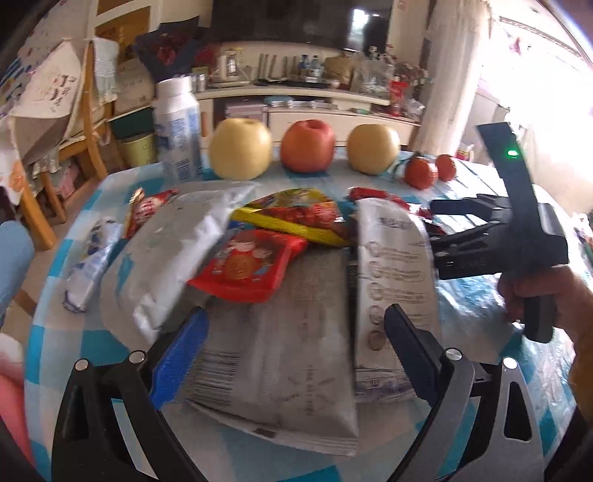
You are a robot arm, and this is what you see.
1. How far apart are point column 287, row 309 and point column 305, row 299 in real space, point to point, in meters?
around 0.01 meters
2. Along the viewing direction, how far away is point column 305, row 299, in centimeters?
around 12 centimeters
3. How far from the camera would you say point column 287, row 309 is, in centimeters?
around 12 centimeters
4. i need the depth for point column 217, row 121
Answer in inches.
around 42 inches
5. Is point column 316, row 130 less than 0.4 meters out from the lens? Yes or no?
yes
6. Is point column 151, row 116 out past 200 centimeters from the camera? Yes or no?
no
